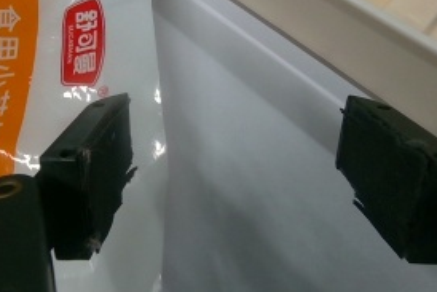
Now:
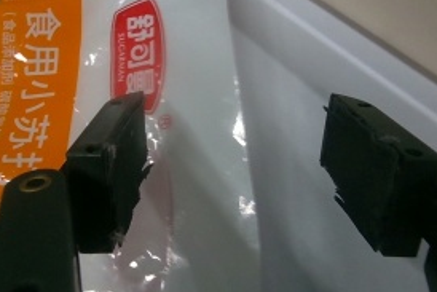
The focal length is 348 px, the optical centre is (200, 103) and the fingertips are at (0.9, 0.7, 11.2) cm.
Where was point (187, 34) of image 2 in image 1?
[122, 24]
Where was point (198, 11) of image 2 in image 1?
[133, 7]
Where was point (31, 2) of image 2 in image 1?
out of view
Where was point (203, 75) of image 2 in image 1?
[134, 56]
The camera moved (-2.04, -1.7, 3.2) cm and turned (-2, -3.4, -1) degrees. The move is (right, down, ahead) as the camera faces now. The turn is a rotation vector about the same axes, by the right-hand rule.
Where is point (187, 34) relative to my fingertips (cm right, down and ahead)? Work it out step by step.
Match in image 1: (122, 24)
Lens distortion: small
With the camera's turn undone = (122, 24) rotated by (2, 3.4, 1) degrees = (144, 11)
Parallax in x = 144 - 187 = -43 px
Pixels from centre = 144 - 200 = -56 px
Depth = (focal length * move right - pixels from centre * move ahead) / parallax = (348 * (-2.04) - (-56) * 3.2) / (-43) = (-709.92 - (-179.2)) / (-43) = -530.72 / (-43) = 12.3 cm
Right of the camera = (x - centre x) * depth / focal length = (187 - 200) * 12.3 / 348 = -0.5 cm
Down from the camera = (y - centre y) * depth / focal length = (34 - 103) * 12.3 / 348 = -2.4 cm
Offset = (right, down, depth) - fingertips = (-0.5, -2.4, 12.3) - (0.9, 0.7, 11.2) = (-1.4, -3.1, 1.1) cm
Between the fingers? no
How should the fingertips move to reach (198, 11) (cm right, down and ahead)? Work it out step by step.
Match in image 1: (133, 7)
Lens distortion: small
With the camera's turn undone = (133, 7) rotated by (2, 3.4, 1) degrees = (155, -6)
Parallax in x = 155 - 198 = -43 px
Pixels from centre = 155 - 200 = -45 px
Depth = (focal length * move right - pixels from centre * move ahead) / parallax = (348 * (-2.04) - (-45) * 3.2) / (-43) = (-709.92 - (-144)) / (-43) = -565.92 / (-43) = 13.2 cm
Right of the camera = (x - centre x) * depth / focal length = (198 - 200) * 13.2 / 348 = -0.1 cm
Down from the camera = (y - centre y) * depth / focal length = (11 - 103) * 13.2 / 348 = -3.5 cm
Offset = (right, down, depth) - fingertips = (-0.1, -3.5, 13.2) - (0.9, 0.7, 11.2) = (-1.0, -4.2, 2.0) cm
Between the fingers? no
